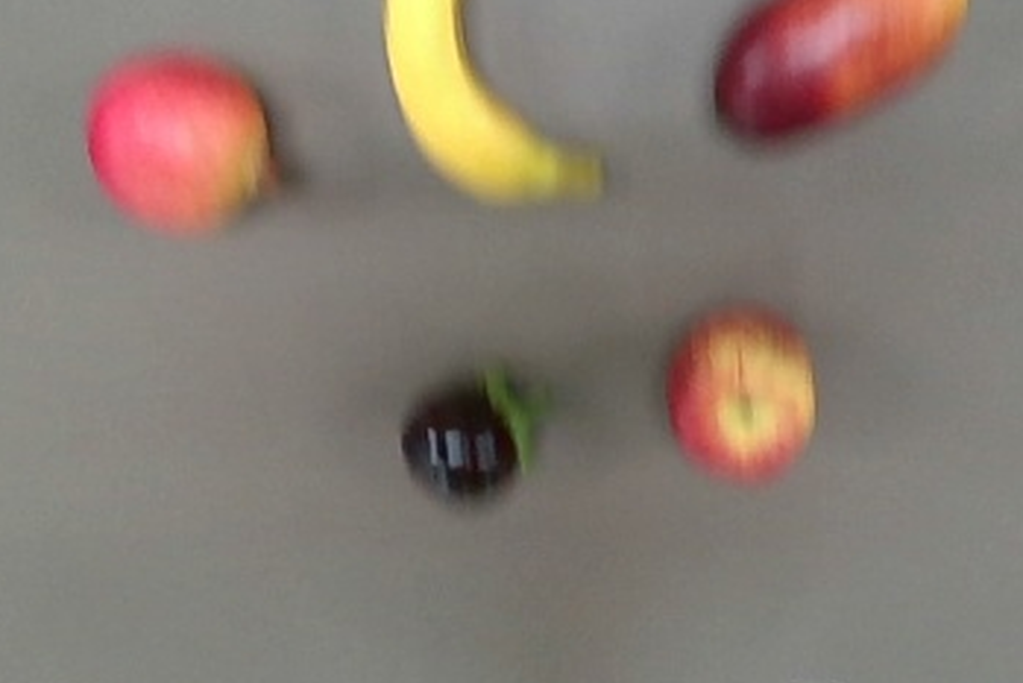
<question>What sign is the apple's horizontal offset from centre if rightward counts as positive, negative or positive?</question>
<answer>positive</answer>
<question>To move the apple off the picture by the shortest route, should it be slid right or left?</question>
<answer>right</answer>
